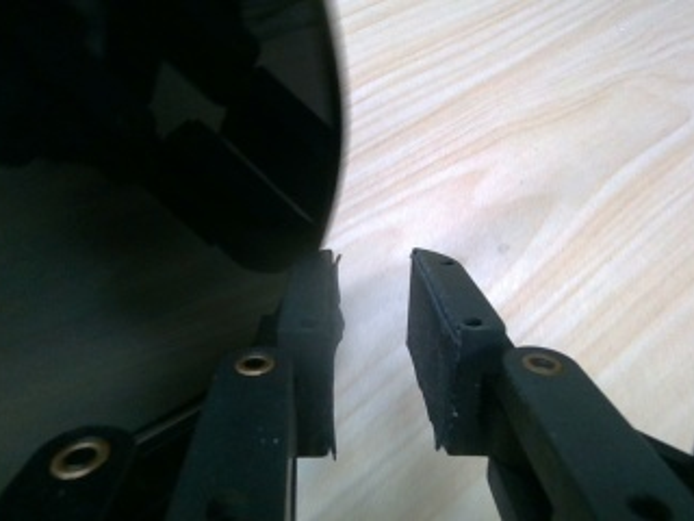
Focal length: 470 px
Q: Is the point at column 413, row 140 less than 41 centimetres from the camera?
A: Yes.
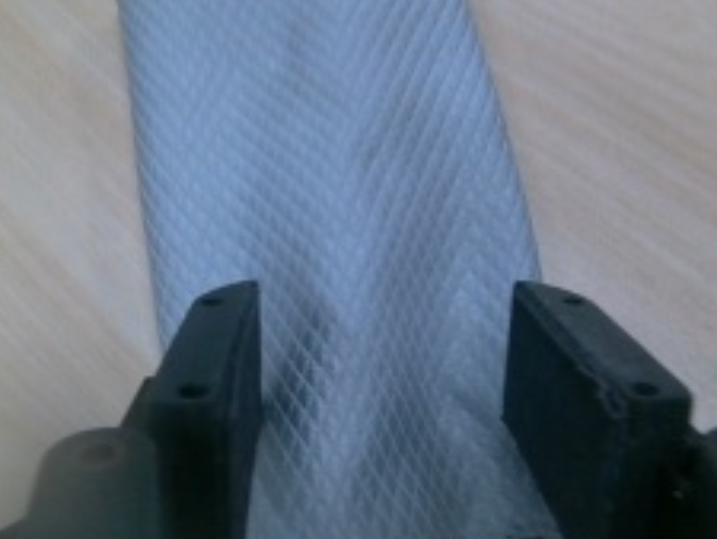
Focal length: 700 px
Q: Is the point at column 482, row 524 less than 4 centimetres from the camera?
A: No.
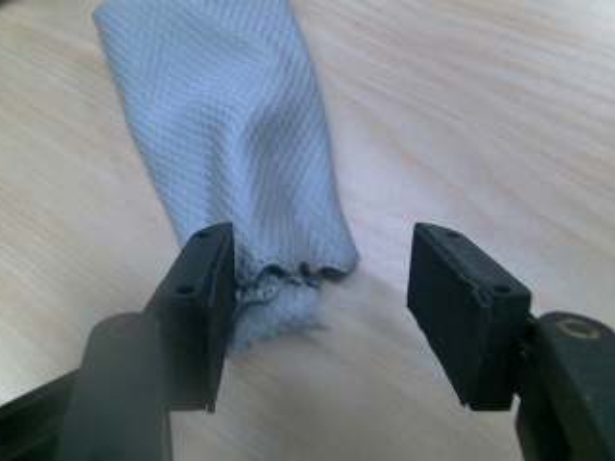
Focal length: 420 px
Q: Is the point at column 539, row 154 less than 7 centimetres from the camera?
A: No.
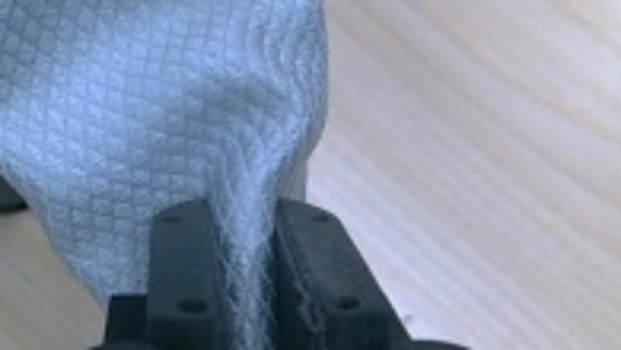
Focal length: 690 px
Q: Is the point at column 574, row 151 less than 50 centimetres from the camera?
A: Yes.
